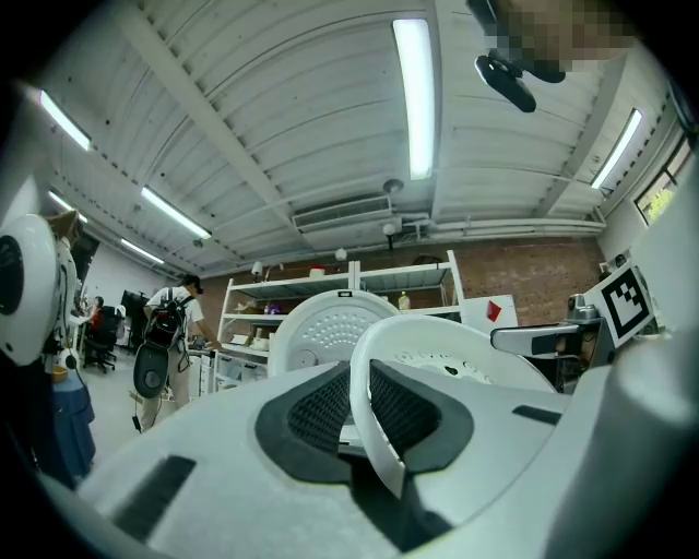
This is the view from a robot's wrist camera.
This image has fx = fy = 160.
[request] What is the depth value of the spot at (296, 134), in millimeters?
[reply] Its depth is about 1198mm.
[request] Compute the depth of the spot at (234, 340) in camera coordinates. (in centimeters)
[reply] It's 202.1cm away.
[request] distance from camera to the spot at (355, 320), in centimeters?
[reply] Close to 29.3cm.
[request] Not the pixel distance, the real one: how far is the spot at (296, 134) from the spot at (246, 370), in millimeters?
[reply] Straight line: 2492mm.
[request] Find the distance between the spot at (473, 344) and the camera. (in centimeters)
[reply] Looks like 15.5cm.
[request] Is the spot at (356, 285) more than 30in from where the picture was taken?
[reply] yep
